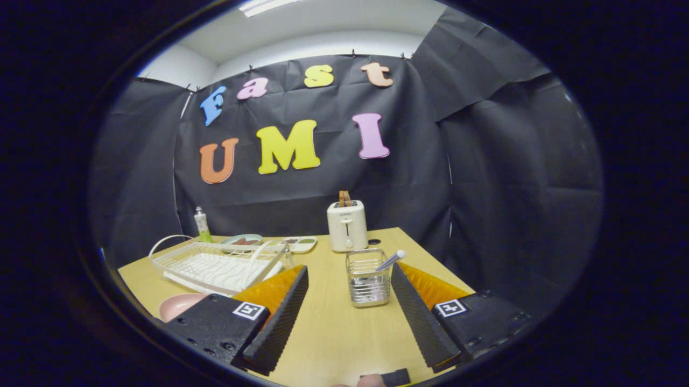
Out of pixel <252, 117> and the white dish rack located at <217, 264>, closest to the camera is the white dish rack located at <217, 264>.
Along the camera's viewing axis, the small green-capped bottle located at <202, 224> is 0.567 metres out.
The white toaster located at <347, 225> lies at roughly 0.545 metres from the camera.
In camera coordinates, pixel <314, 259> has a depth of 0.502 metres.
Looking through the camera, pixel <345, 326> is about 0.201 metres away.
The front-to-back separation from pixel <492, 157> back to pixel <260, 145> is 0.304 metres.
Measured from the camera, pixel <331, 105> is 0.873 metres away.
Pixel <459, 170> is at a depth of 0.782 metres.
